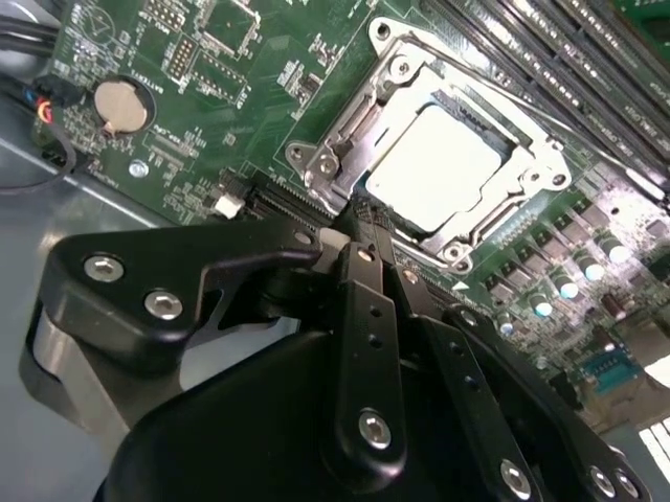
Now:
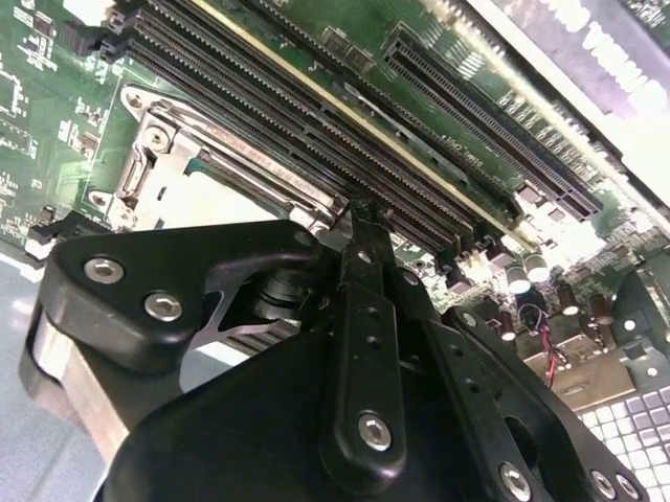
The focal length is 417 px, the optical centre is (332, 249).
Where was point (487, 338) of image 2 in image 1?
on the gripper
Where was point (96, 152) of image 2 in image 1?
[314, 96]
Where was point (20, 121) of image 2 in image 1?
[241, 65]
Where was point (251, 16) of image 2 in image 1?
out of view
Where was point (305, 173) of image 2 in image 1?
[536, 108]
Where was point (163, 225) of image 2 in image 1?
[370, 176]
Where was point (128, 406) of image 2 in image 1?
on the gripper
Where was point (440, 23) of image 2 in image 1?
out of view
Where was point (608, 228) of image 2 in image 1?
out of view
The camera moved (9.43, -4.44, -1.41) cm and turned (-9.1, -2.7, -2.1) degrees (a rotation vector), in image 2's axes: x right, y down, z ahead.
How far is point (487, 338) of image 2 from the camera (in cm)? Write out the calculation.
Match in image 1: it moves with the camera, so can't triangulate
Depth by eye ≈ 11.2 cm
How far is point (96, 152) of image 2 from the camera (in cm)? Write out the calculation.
Match in image 1: (314, 96)
Lens distortion: small
Corrected for the turn = (314, 96) rotated by (9.1, 2.7, 2.1) degrees = (340, 15)
Disparity in x = 340 − 96 = 244 px
Pixels from centre = 340 − 332 = 8 px
Depth = (focal length × move right − pixels from centre × move ahead) ÷ disparity = (417 × 9.43 − 8 × (-1.41)) ÷ 244 = (3932.31 − (-11.28)) ÷ 244 = 3943.59 ÷ 244 = 16.2 cm
